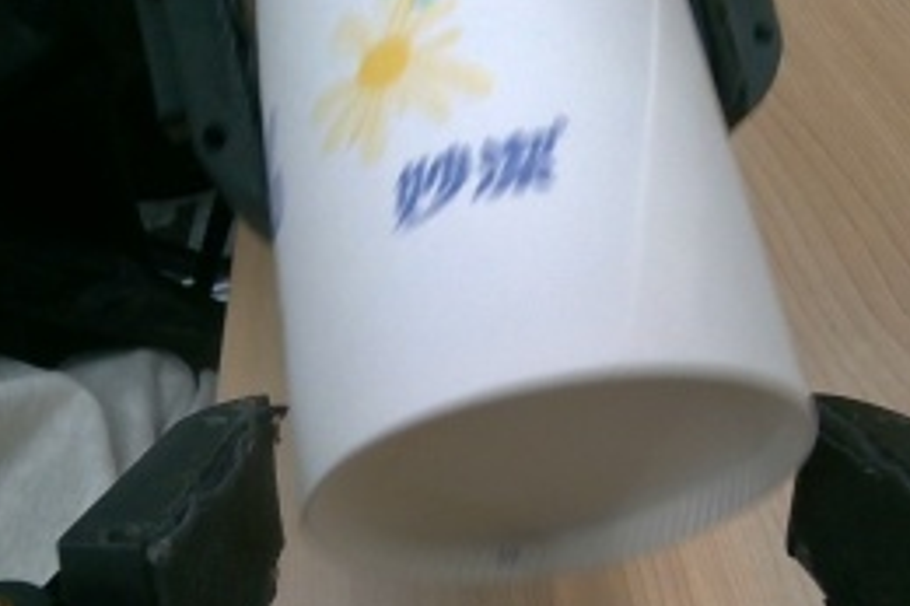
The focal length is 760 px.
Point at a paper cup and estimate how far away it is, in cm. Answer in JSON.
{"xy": [551, 401], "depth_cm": 6.9}
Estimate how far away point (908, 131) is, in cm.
28.3
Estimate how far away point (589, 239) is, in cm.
7.0
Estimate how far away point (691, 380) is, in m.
0.070
